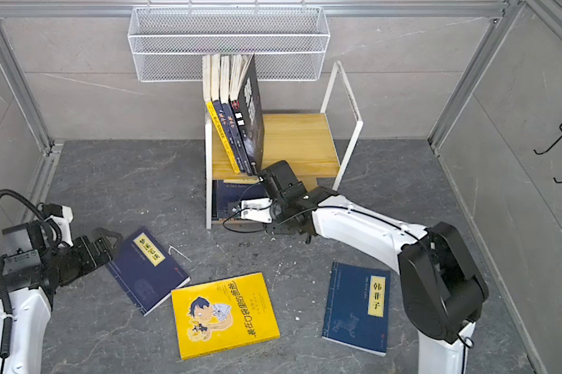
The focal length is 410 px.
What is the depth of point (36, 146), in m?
1.242
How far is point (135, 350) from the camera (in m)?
0.849
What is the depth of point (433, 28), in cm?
100.3
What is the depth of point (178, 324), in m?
0.862
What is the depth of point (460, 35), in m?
1.012
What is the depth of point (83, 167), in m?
1.176
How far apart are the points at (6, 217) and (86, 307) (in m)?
0.360
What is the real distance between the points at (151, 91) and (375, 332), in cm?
80.1
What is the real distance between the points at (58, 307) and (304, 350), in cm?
54.2
